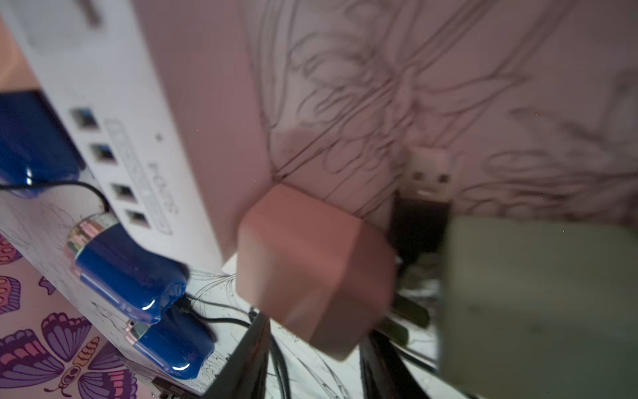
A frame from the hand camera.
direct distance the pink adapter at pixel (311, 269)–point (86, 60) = 7.2 cm
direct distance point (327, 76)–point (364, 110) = 1.3 cm
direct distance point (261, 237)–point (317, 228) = 1.7 cm
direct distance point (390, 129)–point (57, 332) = 80.4 cm
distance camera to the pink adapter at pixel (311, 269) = 6.4 cm
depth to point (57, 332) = 50.5 cm
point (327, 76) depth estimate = 6.2 cm
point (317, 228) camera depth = 7.0 cm
